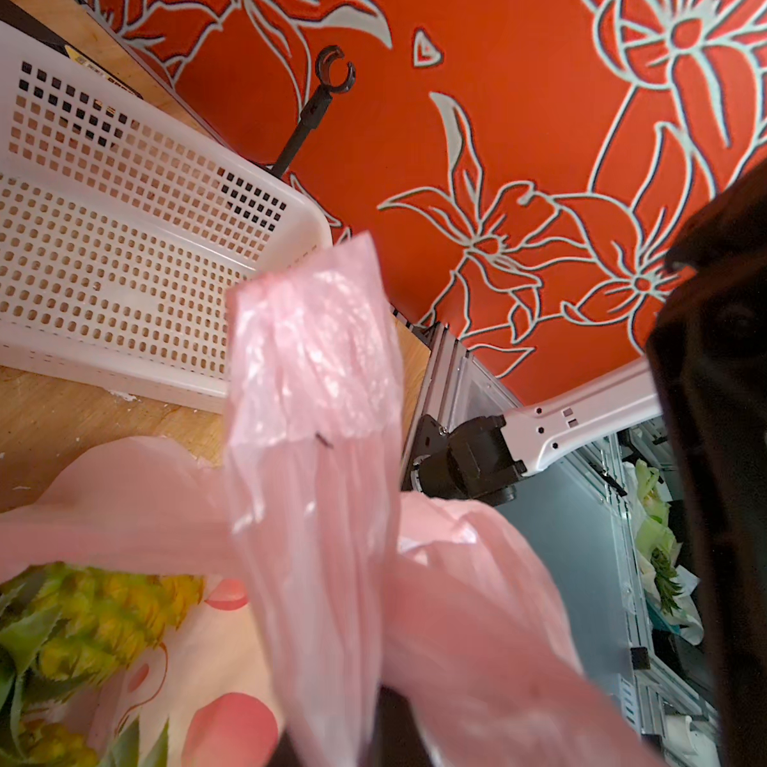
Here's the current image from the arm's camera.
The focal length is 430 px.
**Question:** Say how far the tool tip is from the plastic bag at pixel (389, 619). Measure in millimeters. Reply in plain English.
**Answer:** The distance from the fingertips to the plastic bag at pixel (389, 619) is 15 mm.

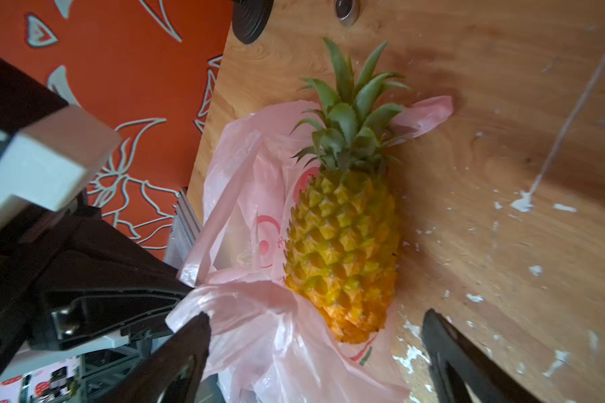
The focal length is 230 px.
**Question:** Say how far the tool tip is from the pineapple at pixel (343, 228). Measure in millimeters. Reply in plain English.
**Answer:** The distance from the fingertips to the pineapple at pixel (343, 228) is 79 mm.

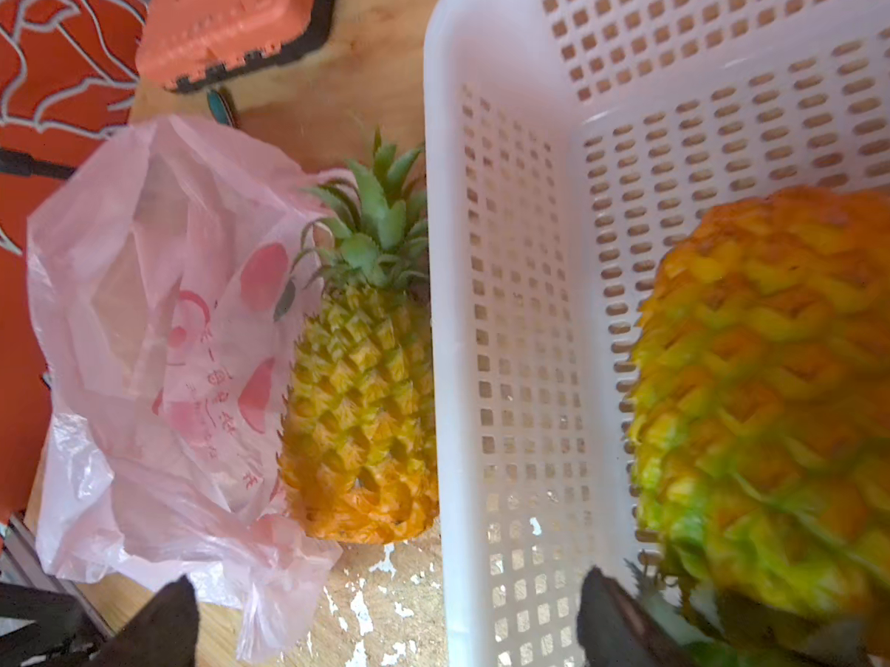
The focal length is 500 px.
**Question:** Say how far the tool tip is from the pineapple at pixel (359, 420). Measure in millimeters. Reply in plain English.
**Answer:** The distance from the fingertips to the pineapple at pixel (359, 420) is 154 mm.

